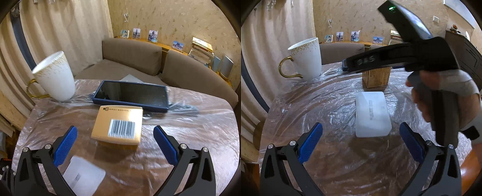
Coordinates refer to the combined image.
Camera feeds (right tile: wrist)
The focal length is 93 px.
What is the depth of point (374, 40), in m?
1.085
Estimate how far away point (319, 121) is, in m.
0.157
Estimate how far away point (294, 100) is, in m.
0.191
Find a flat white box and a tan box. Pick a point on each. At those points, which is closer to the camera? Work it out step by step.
Flat white box: pixel (372, 113), depth: about 14.3 cm
Tan box: pixel (377, 77), depth: about 20.1 cm
Depths: 14.3 < 20.1
Closer to the camera: flat white box
